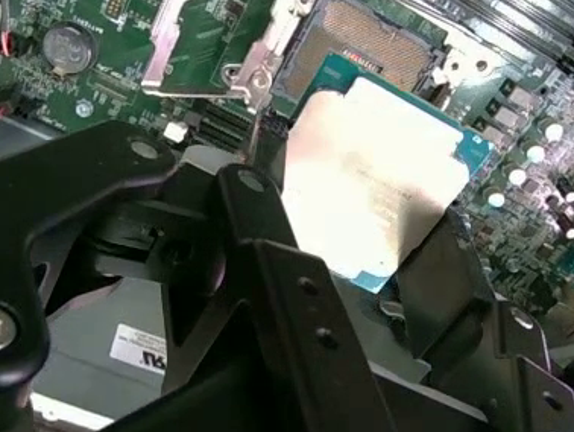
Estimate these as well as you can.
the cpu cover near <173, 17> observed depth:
20.3 centimeters
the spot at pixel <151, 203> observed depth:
10.4 centimeters
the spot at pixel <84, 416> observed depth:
16.5 centimeters
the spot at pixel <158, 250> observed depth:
10.8 centimeters
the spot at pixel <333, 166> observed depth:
14.4 centimeters
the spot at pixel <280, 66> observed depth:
26.0 centimeters
